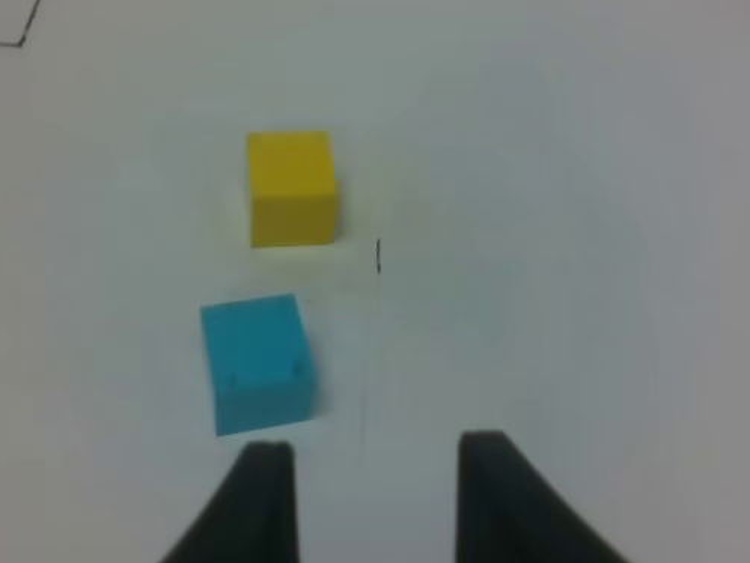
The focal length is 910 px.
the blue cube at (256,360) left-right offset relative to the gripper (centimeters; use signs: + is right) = -2.8
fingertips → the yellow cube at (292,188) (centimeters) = 30.7
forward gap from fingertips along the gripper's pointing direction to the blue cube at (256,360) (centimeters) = 22.1
